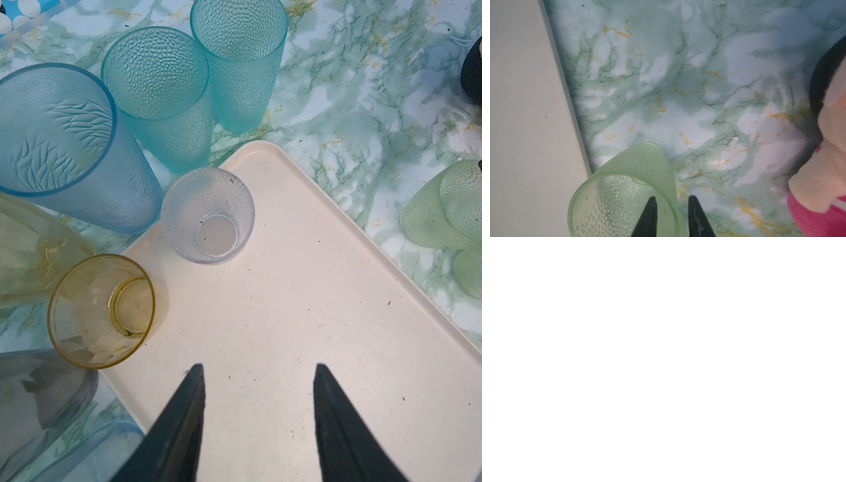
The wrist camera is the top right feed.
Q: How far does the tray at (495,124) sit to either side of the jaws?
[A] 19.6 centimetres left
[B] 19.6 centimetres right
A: [A]
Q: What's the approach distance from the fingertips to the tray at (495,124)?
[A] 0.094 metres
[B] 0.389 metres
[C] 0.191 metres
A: [A]
